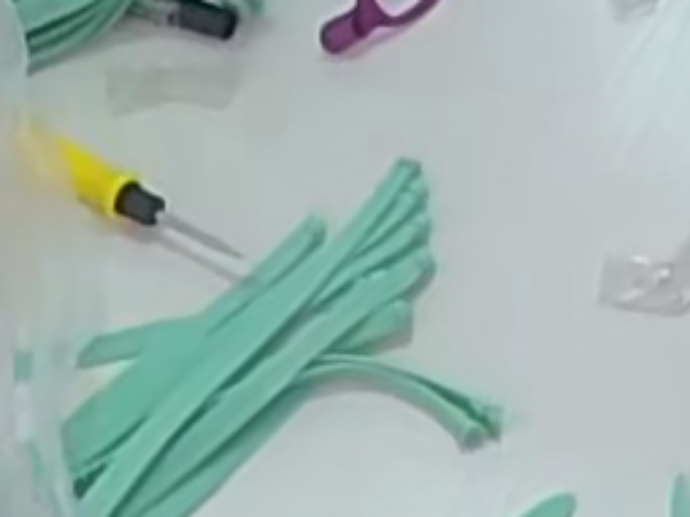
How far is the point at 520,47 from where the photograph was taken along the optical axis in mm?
700

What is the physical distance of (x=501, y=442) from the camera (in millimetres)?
579

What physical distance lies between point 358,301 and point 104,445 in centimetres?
10.8

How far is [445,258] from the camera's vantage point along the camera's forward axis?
62.5 centimetres

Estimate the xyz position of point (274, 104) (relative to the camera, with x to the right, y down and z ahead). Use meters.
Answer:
(-0.029, -0.064, 0.681)

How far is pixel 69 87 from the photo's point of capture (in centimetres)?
68.8

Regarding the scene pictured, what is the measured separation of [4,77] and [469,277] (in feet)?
0.643

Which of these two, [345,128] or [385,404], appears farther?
[345,128]

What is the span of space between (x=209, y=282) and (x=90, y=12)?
0.146 metres

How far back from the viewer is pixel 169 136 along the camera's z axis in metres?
0.667

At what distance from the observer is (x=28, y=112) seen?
647 mm

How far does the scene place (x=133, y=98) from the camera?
685 millimetres

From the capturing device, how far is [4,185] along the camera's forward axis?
2.010 ft

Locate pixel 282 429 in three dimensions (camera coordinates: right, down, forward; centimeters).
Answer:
(-2.1, 5.9, 57.3)

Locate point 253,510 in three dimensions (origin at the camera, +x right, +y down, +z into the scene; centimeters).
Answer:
(-3.1, 8.7, 56.6)

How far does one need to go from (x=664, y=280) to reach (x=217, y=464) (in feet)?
0.595

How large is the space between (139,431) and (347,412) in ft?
0.237

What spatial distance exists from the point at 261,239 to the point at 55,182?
0.081 meters

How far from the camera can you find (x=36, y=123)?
0.648m
